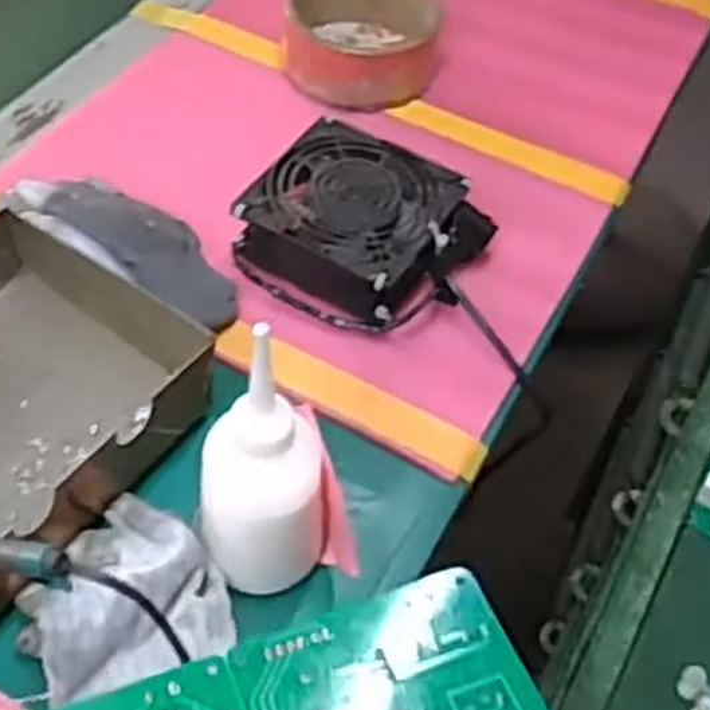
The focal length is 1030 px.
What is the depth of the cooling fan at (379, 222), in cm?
68.6
